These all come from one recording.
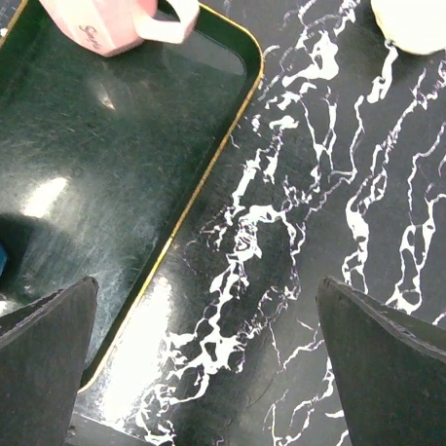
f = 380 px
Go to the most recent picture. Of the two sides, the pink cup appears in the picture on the left.
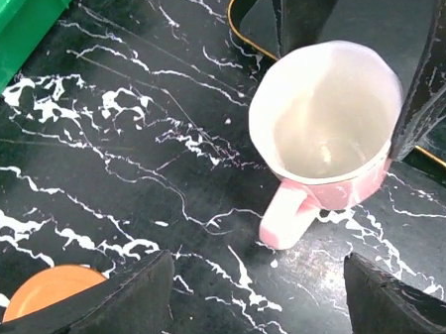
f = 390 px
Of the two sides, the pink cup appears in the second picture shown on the right.
